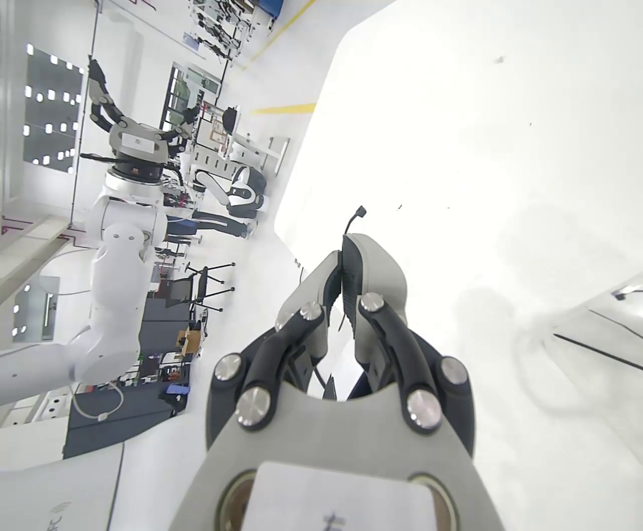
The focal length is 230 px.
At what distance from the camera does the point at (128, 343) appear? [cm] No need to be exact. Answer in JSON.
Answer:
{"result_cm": 47}
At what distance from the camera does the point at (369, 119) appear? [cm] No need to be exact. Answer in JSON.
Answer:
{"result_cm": 44}
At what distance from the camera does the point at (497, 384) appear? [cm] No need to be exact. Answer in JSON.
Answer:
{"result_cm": 21}
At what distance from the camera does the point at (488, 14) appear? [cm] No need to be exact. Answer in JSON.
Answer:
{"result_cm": 29}
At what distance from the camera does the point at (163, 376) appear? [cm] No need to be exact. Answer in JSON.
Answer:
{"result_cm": 401}
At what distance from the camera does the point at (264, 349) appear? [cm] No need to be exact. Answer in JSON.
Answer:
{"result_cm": 7}
